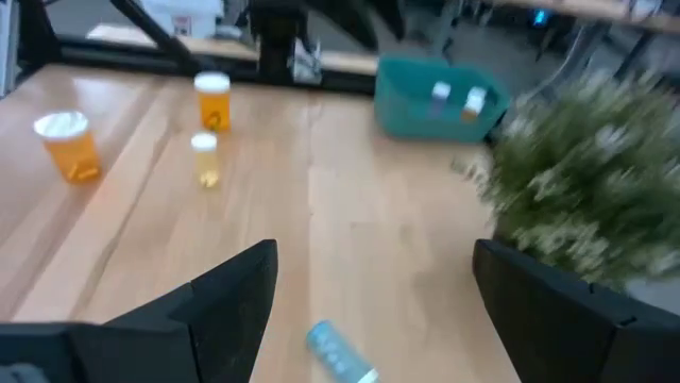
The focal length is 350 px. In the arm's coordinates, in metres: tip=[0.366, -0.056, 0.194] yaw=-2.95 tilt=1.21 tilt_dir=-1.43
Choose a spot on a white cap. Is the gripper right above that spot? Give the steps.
White cap: at (210, 81)
Where the gripper would land: below the picture
Error right in the picture: about -0.170 m
Error up in the picture: about 0.375 m
Picture right, in the arm's axes = (cos(yaw), sin(yaw)) = (cos(-2.95), sin(-2.95)) = (-0.982, -0.190)
Picture up, in the arm's axes = (-sin(yaw), cos(yaw)) = (0.190, -0.982)
Move = error right * picture right + error up * picture up = -0.170 * (-0.982, -0.190) + 0.375 * (0.190, -0.982) = (0.238, -0.336) m
New position = tip + move = (0.366, -0.056) + (0.238, -0.336) = (0.604, -0.392) m
Length of the move = sqrt(0.238^2 + (-0.336)^2) = 0.412 m
Lined up (within 0.02 m)? 0.412 >= 0.02, so no
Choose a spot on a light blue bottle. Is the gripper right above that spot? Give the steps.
Light blue bottle: at (322, 336)
Where the gripper would land: below the picture
Error right in the picture: about 0.000 m
Error up in the picture: about 0.064 m
Picture right, in the arm's axes = (cos(yaw), sin(yaw)) = (cos(-2.95), sin(-2.95)) = (-0.982, -0.190)
Picture up, in the arm's axes = (-sin(yaw), cos(yaw)) = (0.190, -0.982)
Move = error right * picture right + error up * picture up = 0.000 * (-0.982, -0.190) + 0.064 * (0.190, -0.982) = (0.012, -0.063) m
New position = tip + move = (0.366, -0.056) + (0.012, -0.063) = (0.378, -0.119) m
Length of the move = sqrt(0.012^2 + (-0.063)^2) = 0.064 m
Lined up (within 0.02 m)? 0.064 >= 0.02, so no
